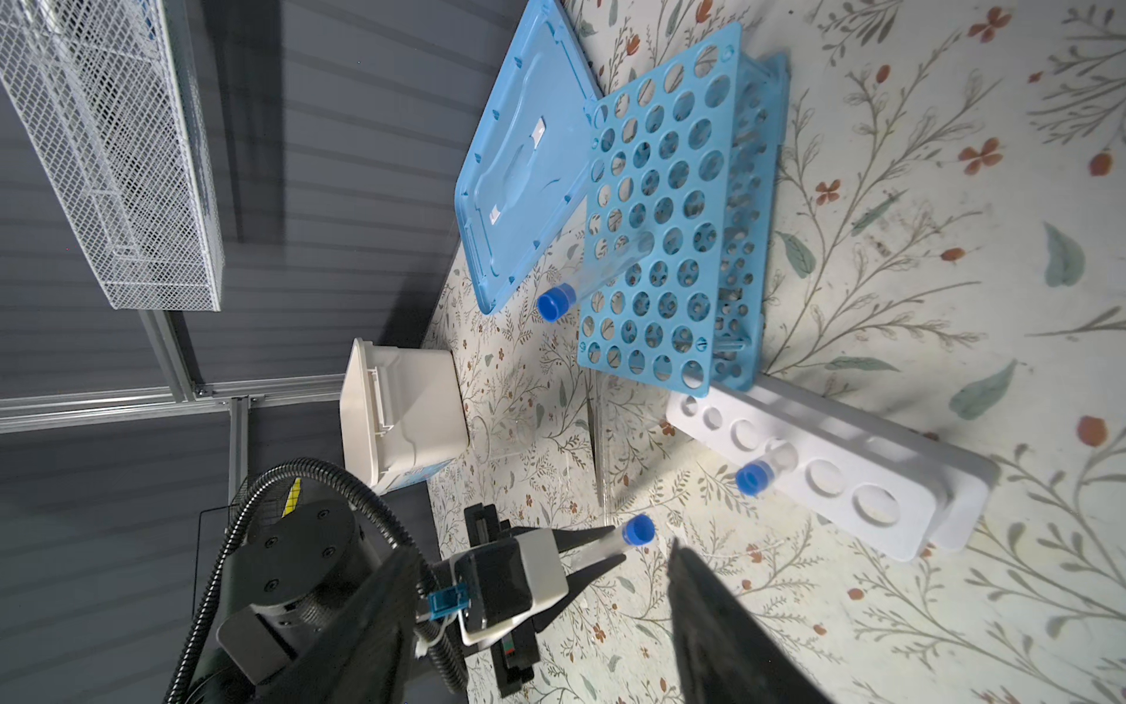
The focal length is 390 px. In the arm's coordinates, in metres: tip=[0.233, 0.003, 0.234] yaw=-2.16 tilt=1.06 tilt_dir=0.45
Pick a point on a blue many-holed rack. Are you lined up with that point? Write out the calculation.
Blue many-holed rack: pixel (689, 130)
Where the gripper would land if it went straight down: (843, 449)
Offset right in the picture ≈ -0.077 m
Offset up in the picture ≈ 0.175 m
Picture right, in the arm's axes = (cos(yaw), sin(yaw)) = (cos(-2.16), sin(-2.16)) = (-0.556, -0.831)
Picture up, in the arm's axes = (-sin(yaw), cos(yaw)) = (0.831, -0.556)
Move = offset right * picture right + offset up * picture up = -0.077 * (-0.556, -0.831) + 0.175 * (0.831, -0.556) = (0.188, -0.033) m
Target = tip + move = (0.233, 0.003) + (0.188, -0.033) = (0.421, -0.030) m
Distance to move = sqrt(0.188^2 + (-0.033)^2) = 0.191 m
Lined up (within 0.02 m)? 0.191 >= 0.02, so no
